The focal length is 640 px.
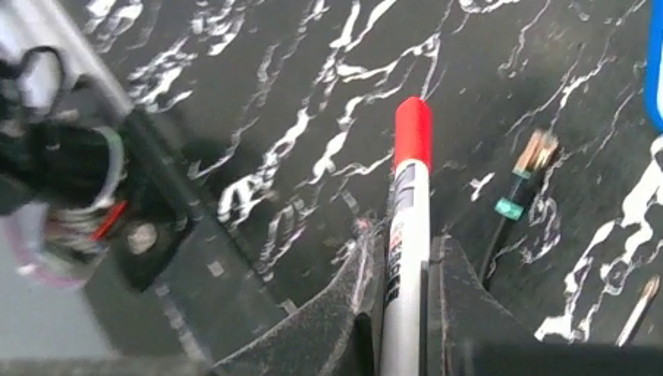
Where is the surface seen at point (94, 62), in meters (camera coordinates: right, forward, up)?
(-0.192, 0.565, 0.104)

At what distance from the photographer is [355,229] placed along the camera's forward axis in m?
0.368

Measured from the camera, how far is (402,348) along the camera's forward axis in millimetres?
94

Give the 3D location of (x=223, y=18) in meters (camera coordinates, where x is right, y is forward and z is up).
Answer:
(-0.075, 0.475, 0.122)

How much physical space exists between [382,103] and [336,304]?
0.282 metres

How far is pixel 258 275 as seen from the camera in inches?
16.15

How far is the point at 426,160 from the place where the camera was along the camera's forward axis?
0.190m

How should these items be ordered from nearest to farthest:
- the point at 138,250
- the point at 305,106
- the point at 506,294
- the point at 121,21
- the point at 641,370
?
1. the point at 641,370
2. the point at 506,294
3. the point at 305,106
4. the point at 138,250
5. the point at 121,21

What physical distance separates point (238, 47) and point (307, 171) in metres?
0.117

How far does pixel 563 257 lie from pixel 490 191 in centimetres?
5.2

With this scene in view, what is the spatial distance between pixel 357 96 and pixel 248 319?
153 millimetres

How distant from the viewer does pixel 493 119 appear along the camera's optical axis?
326 mm

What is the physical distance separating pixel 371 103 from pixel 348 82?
2.4 cm

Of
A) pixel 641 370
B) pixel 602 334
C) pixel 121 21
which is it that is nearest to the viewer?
pixel 641 370

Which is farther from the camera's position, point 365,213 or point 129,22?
point 129,22

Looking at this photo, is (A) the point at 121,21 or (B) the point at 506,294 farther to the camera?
(A) the point at 121,21

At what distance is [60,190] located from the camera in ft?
1.524

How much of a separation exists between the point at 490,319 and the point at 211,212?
0.369m

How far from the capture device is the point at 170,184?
471 millimetres

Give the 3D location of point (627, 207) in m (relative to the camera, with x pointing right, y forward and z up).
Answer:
(0.136, 0.274, -0.009)

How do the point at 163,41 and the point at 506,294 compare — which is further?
the point at 163,41

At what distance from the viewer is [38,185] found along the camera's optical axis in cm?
44.2

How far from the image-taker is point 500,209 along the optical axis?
0.302 m
